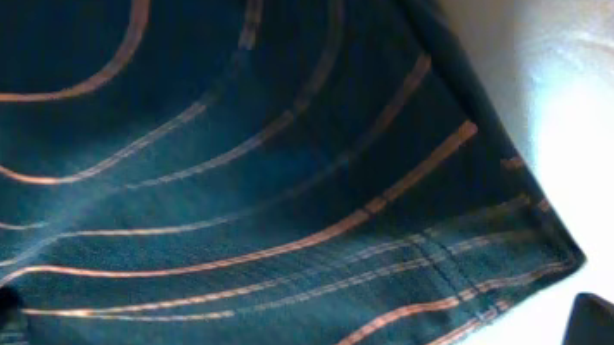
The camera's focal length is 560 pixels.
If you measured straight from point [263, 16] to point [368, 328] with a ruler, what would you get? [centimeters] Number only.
6.5

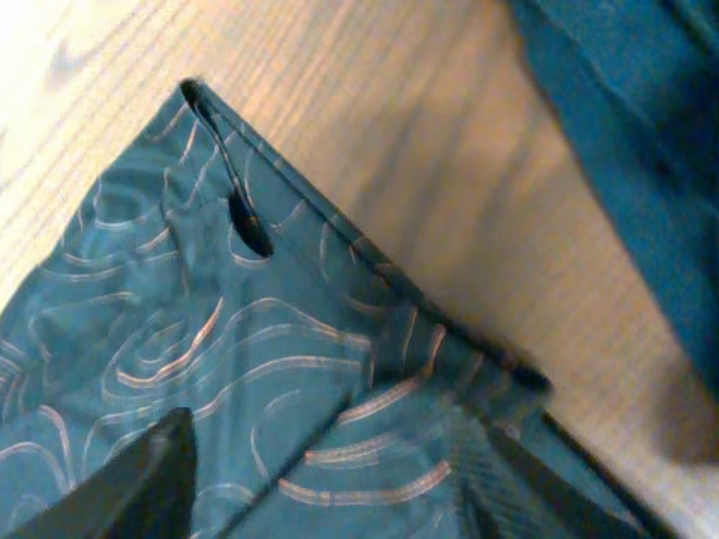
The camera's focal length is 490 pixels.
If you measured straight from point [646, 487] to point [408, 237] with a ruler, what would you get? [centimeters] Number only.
10.3

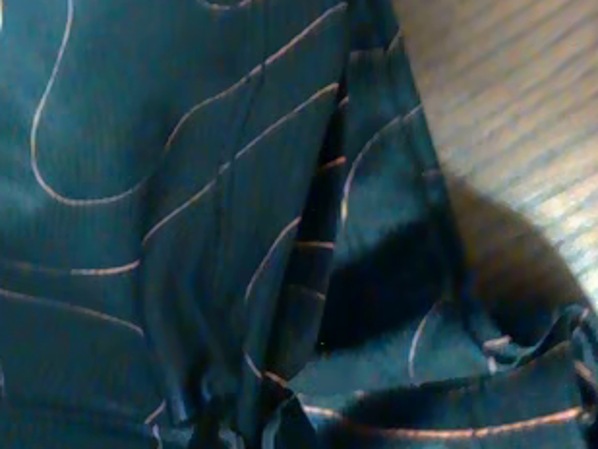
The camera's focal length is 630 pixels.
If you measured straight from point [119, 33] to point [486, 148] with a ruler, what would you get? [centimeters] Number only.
8.3

